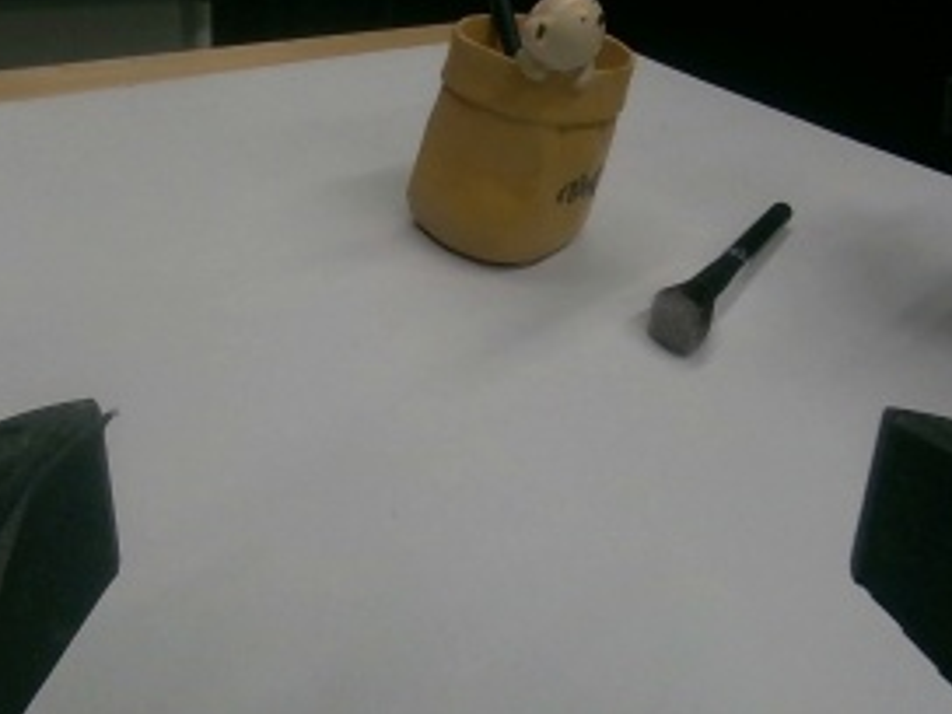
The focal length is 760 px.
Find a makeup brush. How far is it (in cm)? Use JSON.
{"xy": [680, 316], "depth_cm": 27.8}
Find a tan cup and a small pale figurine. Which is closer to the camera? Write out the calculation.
Tan cup: at (516, 138), depth ≈ 27.9 cm
Small pale figurine: at (561, 33), depth ≈ 24.8 cm
Depths: 24.8 < 27.9
Answer: small pale figurine
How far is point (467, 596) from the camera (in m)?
0.19
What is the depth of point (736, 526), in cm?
22.0
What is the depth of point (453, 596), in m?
0.19
